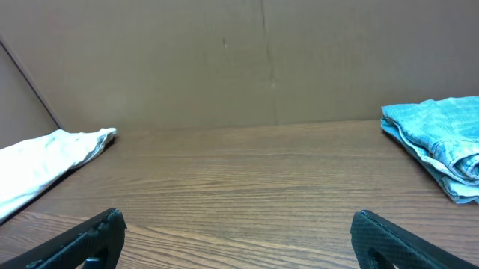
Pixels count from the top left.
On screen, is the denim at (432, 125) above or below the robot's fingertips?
above
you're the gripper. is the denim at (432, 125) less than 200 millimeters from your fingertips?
nope
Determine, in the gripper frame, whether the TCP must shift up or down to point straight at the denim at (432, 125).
down
